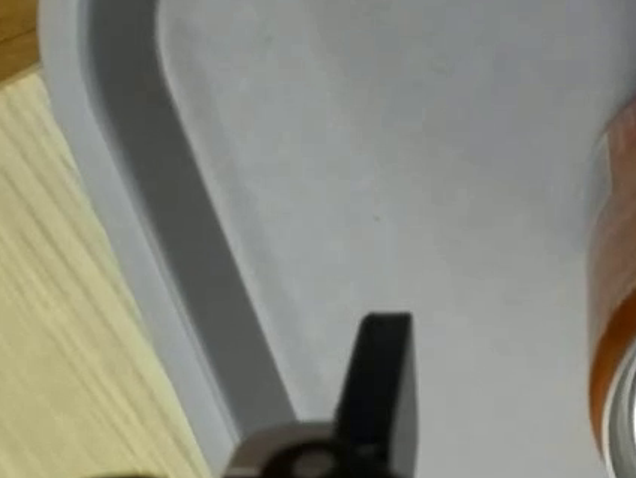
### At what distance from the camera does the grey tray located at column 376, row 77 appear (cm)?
The grey tray located at column 376, row 77 sits about 24.8 cm away.

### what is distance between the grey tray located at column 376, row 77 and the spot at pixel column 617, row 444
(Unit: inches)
Estimated: 4.7 in.

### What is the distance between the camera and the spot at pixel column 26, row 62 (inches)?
The camera is 41.6 in from the spot at pixel column 26, row 62.

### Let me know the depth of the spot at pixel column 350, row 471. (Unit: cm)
About 11.2 cm.

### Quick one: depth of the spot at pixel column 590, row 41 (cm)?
About 23.4 cm.

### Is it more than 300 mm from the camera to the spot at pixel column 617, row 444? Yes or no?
No.

